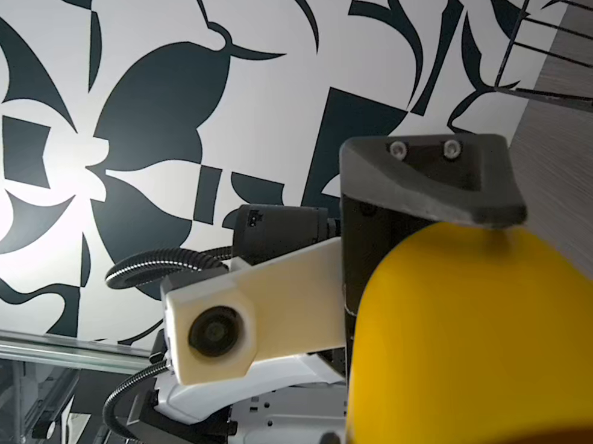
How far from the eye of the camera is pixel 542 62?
1.776 feet

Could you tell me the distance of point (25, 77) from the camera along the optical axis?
0.61 meters

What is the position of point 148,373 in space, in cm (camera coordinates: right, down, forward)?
(-13.7, 13.6, 41.9)

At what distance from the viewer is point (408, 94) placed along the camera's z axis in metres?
0.60

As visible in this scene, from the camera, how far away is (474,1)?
1.806ft

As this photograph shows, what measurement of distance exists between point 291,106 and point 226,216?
200 millimetres

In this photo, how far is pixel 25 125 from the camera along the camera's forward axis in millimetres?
637

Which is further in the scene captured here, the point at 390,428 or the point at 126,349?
the point at 126,349

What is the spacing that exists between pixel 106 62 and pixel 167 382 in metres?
0.42

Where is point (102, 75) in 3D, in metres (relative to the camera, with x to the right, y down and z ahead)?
(-0.260, -0.189, 0.608)

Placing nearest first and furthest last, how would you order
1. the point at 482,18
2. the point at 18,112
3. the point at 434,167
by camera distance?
the point at 434,167 < the point at 482,18 < the point at 18,112

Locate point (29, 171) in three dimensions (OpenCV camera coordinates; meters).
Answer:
(-0.379, -0.070, 0.662)

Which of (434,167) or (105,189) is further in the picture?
(105,189)

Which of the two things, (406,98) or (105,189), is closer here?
(406,98)

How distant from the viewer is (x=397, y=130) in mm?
621

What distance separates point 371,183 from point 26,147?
0.66 metres

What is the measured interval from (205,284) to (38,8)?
0.57 m

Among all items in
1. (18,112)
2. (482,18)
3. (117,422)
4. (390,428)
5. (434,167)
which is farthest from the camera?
(18,112)

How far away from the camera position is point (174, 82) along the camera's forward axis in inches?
23.95

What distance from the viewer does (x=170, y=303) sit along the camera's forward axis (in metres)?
0.16

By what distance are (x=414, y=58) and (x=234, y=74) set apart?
263 mm

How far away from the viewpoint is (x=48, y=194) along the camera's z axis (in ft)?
2.22

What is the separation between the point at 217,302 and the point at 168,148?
0.52 metres
